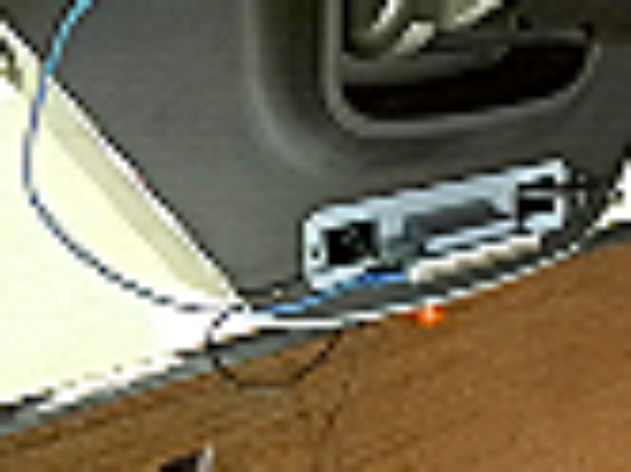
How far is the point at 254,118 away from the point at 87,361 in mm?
483

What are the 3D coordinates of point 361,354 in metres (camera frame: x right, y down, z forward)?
(0.069, 0.176, 1.054)

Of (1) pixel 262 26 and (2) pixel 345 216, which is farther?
(2) pixel 345 216

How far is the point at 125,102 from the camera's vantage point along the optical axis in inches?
14.10

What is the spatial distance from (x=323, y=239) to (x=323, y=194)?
0.097 ft

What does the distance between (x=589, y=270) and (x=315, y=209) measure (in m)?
0.910

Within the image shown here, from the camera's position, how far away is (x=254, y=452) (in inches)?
40.77

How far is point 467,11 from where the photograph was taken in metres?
0.306

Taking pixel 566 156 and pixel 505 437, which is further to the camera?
pixel 505 437

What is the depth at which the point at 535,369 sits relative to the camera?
4.066 ft

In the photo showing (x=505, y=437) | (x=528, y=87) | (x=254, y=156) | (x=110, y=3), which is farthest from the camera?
(x=505, y=437)

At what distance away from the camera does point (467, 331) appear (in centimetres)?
113.5

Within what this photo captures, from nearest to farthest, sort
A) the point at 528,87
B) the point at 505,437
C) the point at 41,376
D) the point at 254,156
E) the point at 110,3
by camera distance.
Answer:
1. the point at 110,3
2. the point at 254,156
3. the point at 528,87
4. the point at 41,376
5. the point at 505,437

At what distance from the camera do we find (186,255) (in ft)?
1.515

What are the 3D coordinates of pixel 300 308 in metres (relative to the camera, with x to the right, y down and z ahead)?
(-0.010, 0.046, 0.448)

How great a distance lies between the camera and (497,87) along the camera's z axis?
47.2 cm

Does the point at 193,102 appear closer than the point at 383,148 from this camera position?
Yes

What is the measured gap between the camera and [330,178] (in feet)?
1.396

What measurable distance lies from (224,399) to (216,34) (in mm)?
698

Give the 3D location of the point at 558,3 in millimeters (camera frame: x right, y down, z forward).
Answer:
(97, -93, 271)

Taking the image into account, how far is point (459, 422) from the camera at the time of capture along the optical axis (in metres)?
1.205

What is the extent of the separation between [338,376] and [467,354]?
239 millimetres

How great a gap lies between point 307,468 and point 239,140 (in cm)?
81.5
